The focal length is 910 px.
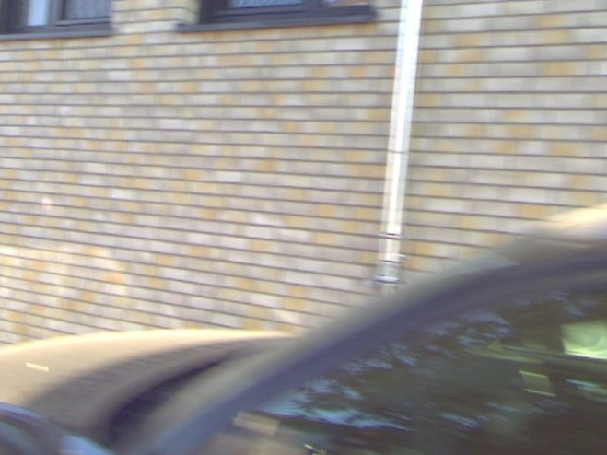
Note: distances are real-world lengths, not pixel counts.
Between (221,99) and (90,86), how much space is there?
1.18 m

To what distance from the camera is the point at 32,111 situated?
22.0 feet

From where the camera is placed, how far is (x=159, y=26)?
6.18 metres

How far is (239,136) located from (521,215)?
1839 millimetres

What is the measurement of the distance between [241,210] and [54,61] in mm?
1992

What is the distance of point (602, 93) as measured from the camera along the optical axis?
4.86 metres

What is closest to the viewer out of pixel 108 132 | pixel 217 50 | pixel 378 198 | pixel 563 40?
pixel 563 40

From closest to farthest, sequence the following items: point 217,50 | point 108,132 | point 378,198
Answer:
point 378,198 < point 217,50 < point 108,132

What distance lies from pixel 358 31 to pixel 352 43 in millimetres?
76

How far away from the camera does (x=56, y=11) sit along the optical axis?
6.95 metres

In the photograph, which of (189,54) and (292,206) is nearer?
(292,206)

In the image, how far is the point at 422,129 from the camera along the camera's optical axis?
529 centimetres

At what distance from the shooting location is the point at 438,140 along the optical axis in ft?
17.1

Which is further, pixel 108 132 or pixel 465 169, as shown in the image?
pixel 108 132

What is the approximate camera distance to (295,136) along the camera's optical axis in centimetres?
563

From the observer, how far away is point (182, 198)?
604 cm

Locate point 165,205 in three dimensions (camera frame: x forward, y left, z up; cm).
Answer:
(608, 94, 14)

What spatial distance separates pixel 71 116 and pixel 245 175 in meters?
1.57

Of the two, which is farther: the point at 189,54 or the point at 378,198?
the point at 189,54

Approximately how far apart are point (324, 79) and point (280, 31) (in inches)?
17.1

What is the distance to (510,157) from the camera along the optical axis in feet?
16.5

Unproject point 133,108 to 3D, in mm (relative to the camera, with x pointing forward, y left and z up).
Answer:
(6255, 1197, 801)

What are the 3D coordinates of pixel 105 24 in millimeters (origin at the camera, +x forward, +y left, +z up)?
(6699, 1489, 1469)
